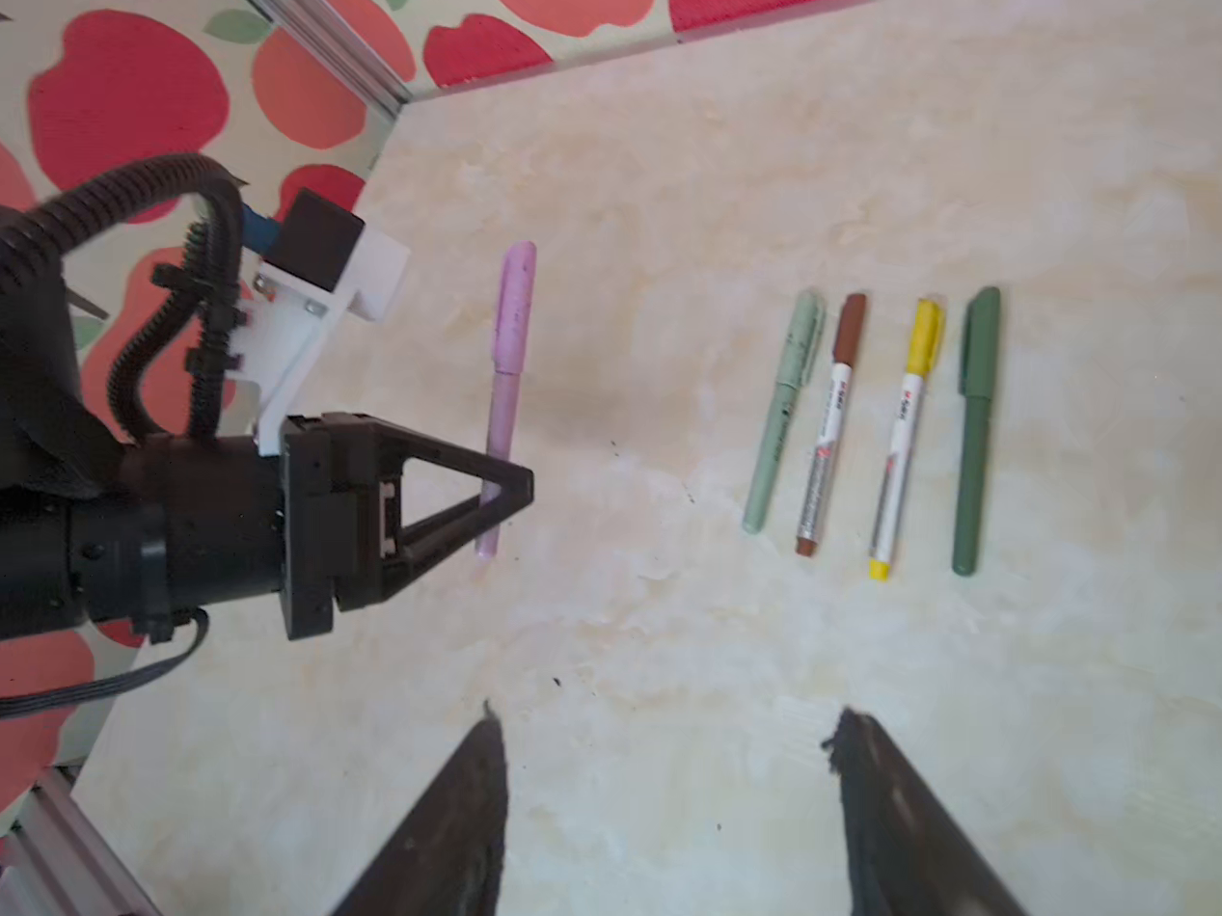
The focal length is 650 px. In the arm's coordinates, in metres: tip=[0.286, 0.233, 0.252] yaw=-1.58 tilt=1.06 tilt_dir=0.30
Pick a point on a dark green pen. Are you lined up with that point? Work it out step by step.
Dark green pen: pixel (985, 310)
Going straight down, the gripper lands at: (926, 762)
Offset right in the image: about 0.067 m
Offset up in the image: about 0.189 m
Image right, in the arm's axes = (cos(yaw), sin(yaw)) = (cos(-1.58), sin(-1.58)) = (-0.009, -1.000)
Image up, in the arm's axes = (-sin(yaw), cos(yaw)) = (1.000, -0.009)
Move = offset right * image right + offset up * image up = 0.067 * (-0.009, -1.000) + 0.189 * (1.000, -0.009) = (0.188, -0.069) m
Target = tip + move = (0.286, 0.233) + (0.188, -0.069) = (0.474, 0.164) m
Length of the move = sqrt(0.188^2 + (-0.069)^2) = 0.200 m
Lined up (within 0.02 m)? 0.200 >= 0.02, so no
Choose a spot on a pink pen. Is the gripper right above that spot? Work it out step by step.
Pink pen: pixel (522, 258)
Going straight down, the gripper lands at: (926, 762)
Offset right in the image: about -0.118 m
Offset up in the image: about 0.191 m
Image right, in the arm's axes = (cos(yaw), sin(yaw)) = (cos(-1.58), sin(-1.58)) = (-0.009, -1.000)
Image up, in the arm's axes = (-sin(yaw), cos(yaw)) = (1.000, -0.009)
Move = offset right * image right + offset up * image up = -0.118 * (-0.009, -1.000) + 0.191 * (1.000, -0.009) = (0.192, 0.116) m
Target = tip + move = (0.286, 0.233) + (0.192, 0.116) = (0.478, 0.349) m
Length of the move = sqrt(0.192^2 + 0.116^2) = 0.224 m
Lined up (within 0.02 m)? 0.224 >= 0.02, so no
